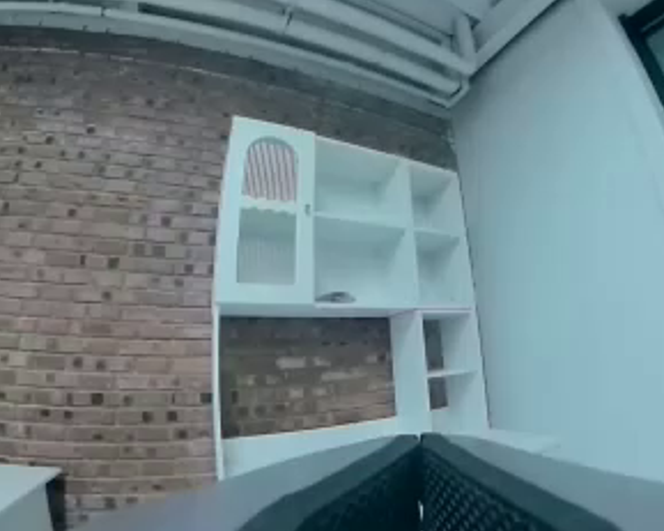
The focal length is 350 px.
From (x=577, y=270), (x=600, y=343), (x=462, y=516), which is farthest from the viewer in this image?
(x=577, y=270)

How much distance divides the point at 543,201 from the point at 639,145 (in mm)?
489

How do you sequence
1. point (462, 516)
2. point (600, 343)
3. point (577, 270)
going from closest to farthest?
point (462, 516), point (600, 343), point (577, 270)

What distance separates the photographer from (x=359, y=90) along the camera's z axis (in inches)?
74.06

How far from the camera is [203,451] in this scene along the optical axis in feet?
3.826

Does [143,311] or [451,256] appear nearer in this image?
[143,311]

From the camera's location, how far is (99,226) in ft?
4.075

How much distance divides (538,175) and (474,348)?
863 mm

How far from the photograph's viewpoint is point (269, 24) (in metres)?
1.415

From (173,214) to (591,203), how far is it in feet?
5.482

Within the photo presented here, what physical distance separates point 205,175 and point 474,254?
135.8 centimetres

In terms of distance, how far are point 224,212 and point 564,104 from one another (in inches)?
58.94

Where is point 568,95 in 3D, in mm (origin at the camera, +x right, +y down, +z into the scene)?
(1037, -807, 1248)

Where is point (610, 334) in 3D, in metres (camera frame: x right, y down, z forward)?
(1.030, 0.264, 1.014)

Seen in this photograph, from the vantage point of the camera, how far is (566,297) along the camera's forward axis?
3.976 ft

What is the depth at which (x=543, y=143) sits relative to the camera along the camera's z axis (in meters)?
1.371

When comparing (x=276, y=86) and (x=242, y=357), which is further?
(x=276, y=86)

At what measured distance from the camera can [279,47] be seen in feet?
5.121

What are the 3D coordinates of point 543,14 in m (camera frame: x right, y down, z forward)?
(1.036, -1.366, 1.376)

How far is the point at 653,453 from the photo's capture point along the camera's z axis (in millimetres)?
783

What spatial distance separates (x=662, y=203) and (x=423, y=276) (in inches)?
40.58

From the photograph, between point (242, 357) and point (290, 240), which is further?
point (242, 357)

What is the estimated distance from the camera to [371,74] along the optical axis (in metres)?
1.732
